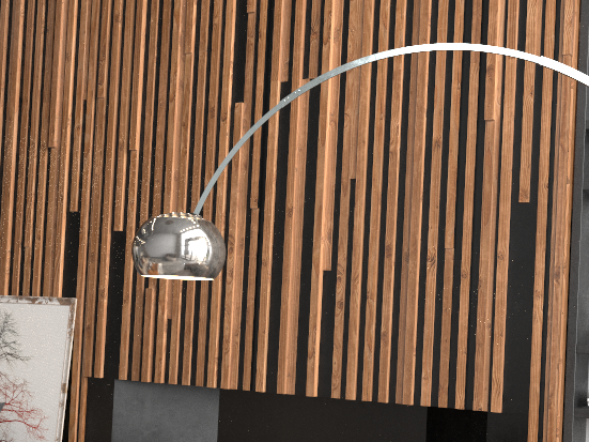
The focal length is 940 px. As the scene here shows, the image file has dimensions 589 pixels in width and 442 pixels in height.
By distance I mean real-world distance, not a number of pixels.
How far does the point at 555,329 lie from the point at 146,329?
2197mm

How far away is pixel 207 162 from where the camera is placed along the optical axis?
16.7 ft

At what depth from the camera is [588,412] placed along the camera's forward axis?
4180 mm

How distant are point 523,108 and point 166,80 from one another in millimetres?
2012

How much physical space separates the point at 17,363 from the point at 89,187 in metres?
1.12

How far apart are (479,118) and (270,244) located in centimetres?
122

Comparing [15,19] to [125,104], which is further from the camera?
[15,19]

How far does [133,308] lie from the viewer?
521 cm

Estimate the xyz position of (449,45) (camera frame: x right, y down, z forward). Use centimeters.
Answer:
(52, -59, 323)

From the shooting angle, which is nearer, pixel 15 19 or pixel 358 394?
pixel 358 394

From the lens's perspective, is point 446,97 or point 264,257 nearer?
point 446,97

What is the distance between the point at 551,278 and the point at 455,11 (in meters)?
1.35

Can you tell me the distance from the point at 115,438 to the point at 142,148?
165 cm

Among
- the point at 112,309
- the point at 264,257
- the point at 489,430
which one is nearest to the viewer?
the point at 489,430

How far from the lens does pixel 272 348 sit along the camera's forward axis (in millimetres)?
4782

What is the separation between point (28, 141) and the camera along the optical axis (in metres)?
5.72

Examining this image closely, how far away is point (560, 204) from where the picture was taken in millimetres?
4196

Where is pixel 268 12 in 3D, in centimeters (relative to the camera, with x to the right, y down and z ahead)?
(-14, -109, 503)

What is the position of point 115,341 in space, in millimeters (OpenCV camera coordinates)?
(-1012, 685, 5243)

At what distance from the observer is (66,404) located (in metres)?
5.35

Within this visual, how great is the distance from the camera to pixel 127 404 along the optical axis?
5.25 m

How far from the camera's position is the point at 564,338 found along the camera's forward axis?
4.25m

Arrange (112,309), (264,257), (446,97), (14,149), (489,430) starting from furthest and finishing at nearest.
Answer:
(14,149) > (112,309) > (264,257) > (446,97) > (489,430)
